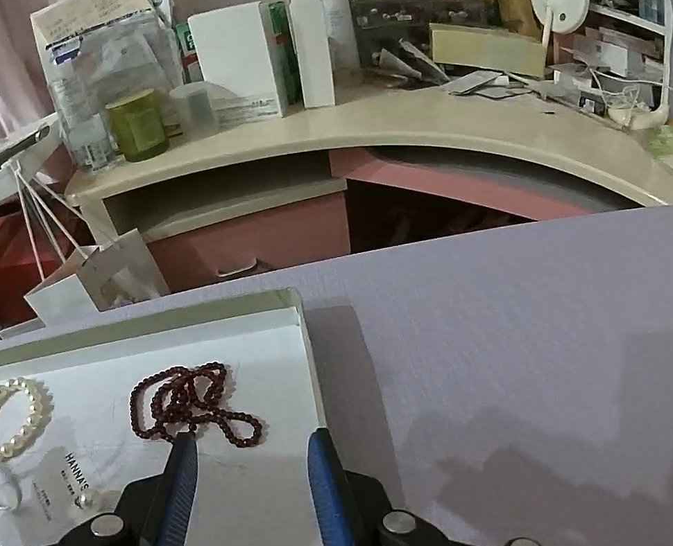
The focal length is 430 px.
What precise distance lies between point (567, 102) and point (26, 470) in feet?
2.721

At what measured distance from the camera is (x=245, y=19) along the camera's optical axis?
527 millimetres

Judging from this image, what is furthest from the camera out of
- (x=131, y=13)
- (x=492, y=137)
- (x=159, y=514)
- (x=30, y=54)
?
(x=30, y=54)

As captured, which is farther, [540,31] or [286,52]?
[540,31]

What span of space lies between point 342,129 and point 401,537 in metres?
0.555

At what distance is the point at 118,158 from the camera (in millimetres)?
575

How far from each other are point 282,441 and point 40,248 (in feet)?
1.692

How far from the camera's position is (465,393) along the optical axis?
0.216 metres

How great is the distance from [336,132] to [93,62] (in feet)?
1.206

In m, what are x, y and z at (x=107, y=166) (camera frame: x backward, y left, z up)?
(-0.560, 0.330, 0.171)

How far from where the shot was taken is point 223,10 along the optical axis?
1.697 feet

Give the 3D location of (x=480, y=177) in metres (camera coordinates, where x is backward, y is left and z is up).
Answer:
(-0.545, -0.196, 0.131)

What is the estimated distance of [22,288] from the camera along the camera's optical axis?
1.763 feet

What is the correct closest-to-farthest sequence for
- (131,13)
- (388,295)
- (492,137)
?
(388,295) → (492,137) → (131,13)

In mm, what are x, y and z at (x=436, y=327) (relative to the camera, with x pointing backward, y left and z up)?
(-254, -61, -31)

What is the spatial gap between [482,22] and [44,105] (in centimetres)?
94.5

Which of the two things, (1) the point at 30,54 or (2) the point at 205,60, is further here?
(1) the point at 30,54

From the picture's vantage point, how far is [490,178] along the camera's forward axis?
1.775ft

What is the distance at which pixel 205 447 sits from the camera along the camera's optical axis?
200 mm

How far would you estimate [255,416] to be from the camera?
0.212 metres

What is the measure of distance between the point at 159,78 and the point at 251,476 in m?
0.584

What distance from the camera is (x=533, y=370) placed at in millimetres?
223

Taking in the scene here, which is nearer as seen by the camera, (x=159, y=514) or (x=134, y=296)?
(x=159, y=514)
